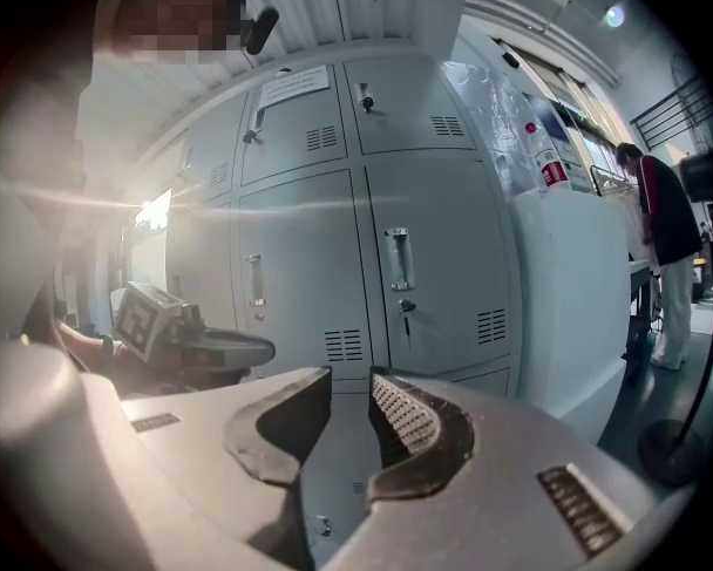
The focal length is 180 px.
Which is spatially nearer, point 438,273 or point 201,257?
point 438,273

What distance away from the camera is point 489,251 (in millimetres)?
297

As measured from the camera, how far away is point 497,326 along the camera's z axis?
29.6cm

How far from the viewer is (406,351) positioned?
311 millimetres

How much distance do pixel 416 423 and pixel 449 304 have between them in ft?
0.92

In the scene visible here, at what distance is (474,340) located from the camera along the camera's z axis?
0.30 meters

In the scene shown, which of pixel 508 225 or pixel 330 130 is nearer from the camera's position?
pixel 508 225

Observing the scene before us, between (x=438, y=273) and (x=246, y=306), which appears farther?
(x=246, y=306)

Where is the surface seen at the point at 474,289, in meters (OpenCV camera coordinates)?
(0.222, 0.007, 0.299)

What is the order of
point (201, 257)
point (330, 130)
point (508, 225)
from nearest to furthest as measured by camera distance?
point (508, 225), point (330, 130), point (201, 257)

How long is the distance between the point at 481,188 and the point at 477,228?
9.2cm

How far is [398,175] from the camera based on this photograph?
31.2 cm

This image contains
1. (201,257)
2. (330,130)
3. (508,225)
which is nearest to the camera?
(508,225)

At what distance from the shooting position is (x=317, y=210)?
0.33m

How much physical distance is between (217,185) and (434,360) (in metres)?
0.66

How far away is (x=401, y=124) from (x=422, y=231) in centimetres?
26.2

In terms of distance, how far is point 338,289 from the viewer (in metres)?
0.33

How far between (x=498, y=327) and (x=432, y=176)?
0.33 meters

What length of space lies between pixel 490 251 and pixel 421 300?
173mm

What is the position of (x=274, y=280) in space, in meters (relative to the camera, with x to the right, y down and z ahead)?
(-0.165, -0.009, 0.340)

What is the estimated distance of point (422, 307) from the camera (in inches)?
12.19

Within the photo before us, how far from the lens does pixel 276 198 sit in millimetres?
338

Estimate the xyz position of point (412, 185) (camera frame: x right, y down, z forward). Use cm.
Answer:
(10.9, -19.3, 30.9)
